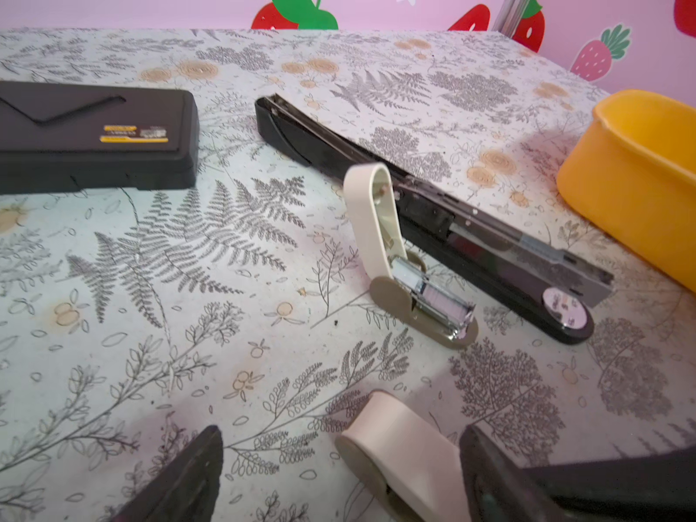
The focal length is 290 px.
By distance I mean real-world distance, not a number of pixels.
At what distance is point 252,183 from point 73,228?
0.11m

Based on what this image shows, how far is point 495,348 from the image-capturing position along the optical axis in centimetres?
17.4

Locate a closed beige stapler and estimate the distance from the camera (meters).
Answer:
[399, 461], 0.101 meters

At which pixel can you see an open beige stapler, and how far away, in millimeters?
[416,289], 165 millimeters

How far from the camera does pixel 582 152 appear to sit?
0.25 m

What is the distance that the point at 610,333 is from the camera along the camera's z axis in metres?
0.20

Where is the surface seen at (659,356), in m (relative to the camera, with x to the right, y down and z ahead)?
(0.203, 0.058, 0.191)

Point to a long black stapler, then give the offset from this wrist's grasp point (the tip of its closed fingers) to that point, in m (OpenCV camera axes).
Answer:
(435,216), offset (0.061, -0.082, 0.108)

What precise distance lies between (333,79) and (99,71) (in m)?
0.23

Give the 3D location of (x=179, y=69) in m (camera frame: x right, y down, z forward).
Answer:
(-0.177, -0.187, 0.311)

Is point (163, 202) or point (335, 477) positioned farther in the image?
point (163, 202)

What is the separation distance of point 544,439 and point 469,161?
234 millimetres

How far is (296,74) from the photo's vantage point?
35.2 centimetres

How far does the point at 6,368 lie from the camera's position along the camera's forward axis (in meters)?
0.12

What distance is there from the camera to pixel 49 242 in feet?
0.54

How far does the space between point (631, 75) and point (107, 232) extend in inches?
30.57

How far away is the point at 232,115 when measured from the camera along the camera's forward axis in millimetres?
276

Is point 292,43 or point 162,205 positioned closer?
point 162,205

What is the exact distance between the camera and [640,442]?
15.5 cm

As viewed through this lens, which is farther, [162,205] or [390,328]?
[162,205]
